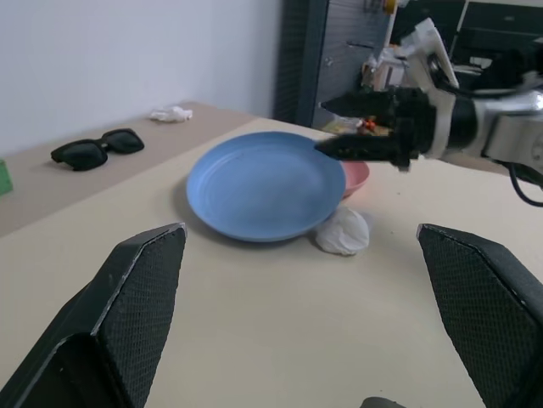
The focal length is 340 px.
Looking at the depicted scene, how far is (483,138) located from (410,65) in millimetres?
97

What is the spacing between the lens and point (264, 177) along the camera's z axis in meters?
0.449

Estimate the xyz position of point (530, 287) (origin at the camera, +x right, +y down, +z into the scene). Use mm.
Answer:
(50, 16, 63)

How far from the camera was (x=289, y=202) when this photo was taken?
0.412 m

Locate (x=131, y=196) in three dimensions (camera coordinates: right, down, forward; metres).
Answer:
(-0.176, -0.012, 0.422)

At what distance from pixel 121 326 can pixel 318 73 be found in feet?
3.695

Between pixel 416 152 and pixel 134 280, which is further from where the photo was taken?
pixel 416 152

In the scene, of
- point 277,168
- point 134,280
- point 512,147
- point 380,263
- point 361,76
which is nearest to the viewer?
point 134,280

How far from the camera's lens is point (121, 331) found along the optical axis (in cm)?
6.3

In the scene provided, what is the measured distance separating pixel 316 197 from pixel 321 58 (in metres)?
0.800

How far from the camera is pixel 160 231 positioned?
0.293 ft

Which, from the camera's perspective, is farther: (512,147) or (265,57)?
(265,57)

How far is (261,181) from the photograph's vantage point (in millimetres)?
444

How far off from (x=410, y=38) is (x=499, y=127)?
11.2 cm

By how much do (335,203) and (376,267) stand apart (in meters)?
0.083

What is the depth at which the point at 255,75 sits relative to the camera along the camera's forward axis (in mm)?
1057

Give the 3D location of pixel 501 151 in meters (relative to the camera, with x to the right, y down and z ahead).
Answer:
(0.208, -0.049, 0.297)

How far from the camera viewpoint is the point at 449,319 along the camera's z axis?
3.32 inches

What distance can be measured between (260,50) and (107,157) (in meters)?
0.709

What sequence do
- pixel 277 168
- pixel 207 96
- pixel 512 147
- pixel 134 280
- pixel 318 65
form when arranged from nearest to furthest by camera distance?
pixel 134 280 → pixel 512 147 → pixel 277 168 → pixel 207 96 → pixel 318 65

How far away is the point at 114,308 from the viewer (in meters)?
0.061

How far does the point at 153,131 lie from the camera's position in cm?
63.7

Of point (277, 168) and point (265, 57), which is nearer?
point (277, 168)
